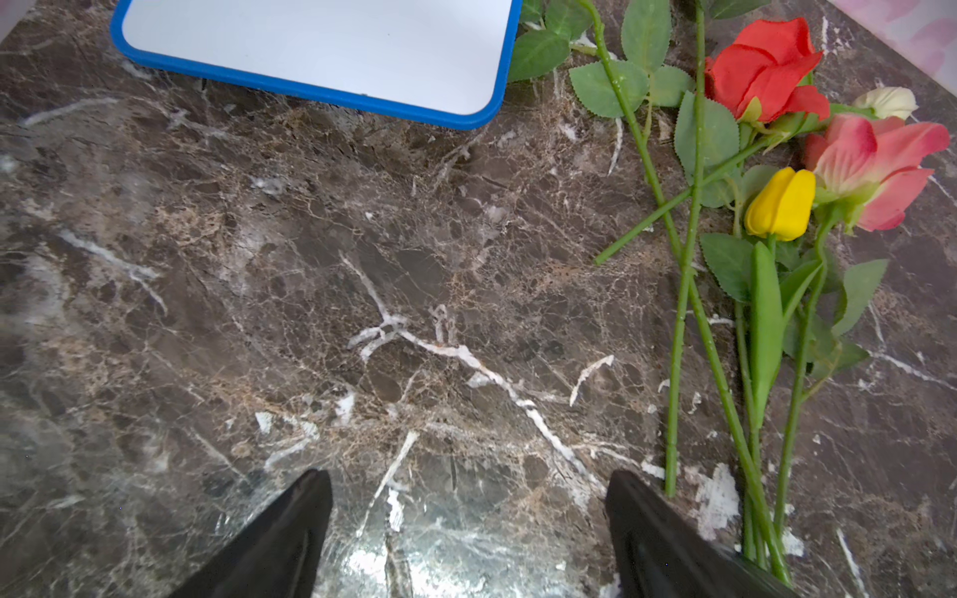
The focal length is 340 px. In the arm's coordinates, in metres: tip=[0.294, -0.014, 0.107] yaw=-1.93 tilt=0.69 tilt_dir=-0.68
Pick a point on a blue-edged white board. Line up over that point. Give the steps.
Blue-edged white board: pixel (410, 59)
Where the gripper would land: (424, 426)
Offset right in the picture ≈ -0.017 m
Offset up in the picture ≈ 0.182 m
Picture right, in the arm's axes = (cos(yaw), sin(yaw)) = (cos(-1.93), sin(-1.93)) = (-0.352, -0.936)
Picture up, in the arm's axes = (-sin(yaw), cos(yaw)) = (0.936, -0.352)
Move = offset right * picture right + offset up * picture up = -0.017 * (-0.352, -0.936) + 0.182 * (0.936, -0.352) = (0.176, -0.048) m
Goal = tip + move = (0.294, -0.014) + (0.176, -0.048) = (0.470, -0.062) m
Length of the move = sqrt(0.176^2 + (-0.048)^2) = 0.182 m
Lined up before moving (within 0.02 m)? 0.182 >= 0.02, so no
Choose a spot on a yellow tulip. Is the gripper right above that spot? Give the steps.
Yellow tulip: pixel (779, 210)
Where the gripper would land: (424, 426)
Offset right in the picture ≈ 0.228 m
Offset up in the picture ≈ 0.126 m
Picture right, in the arm's axes = (cos(yaw), sin(yaw)) = (cos(-1.93), sin(-1.93)) = (-0.352, -0.936)
Picture up, in the arm's axes = (-sin(yaw), cos(yaw)) = (0.936, -0.352)
Move = offset right * picture right + offset up * picture up = 0.228 * (-0.352, -0.936) + 0.126 * (0.936, -0.352) = (0.038, -0.258) m
Goal = tip + move = (0.294, -0.014) + (0.038, -0.258) = (0.332, -0.272) m
Length of the move = sqrt(0.038^2 + (-0.258)^2) = 0.261 m
Lined up (within 0.02 m)? 0.261 >= 0.02, so no
